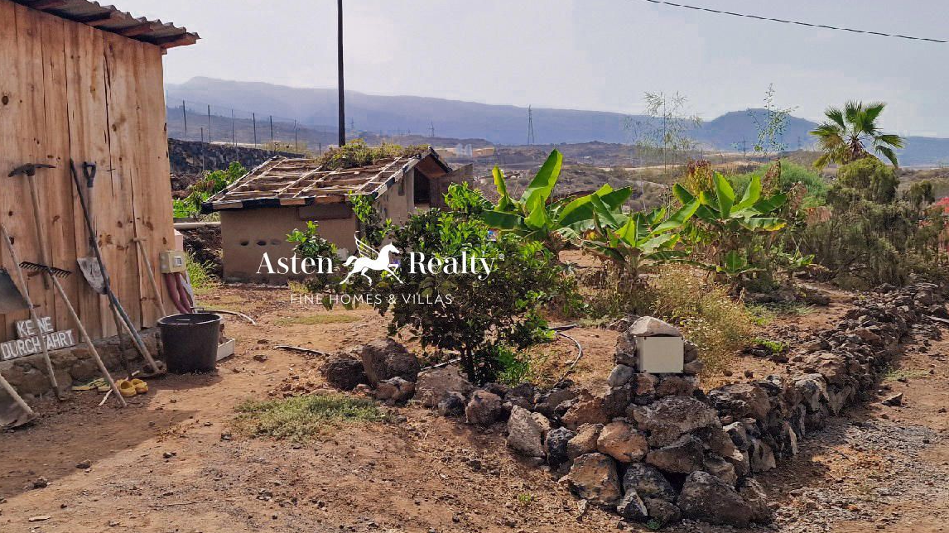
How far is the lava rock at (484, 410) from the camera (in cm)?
579.3
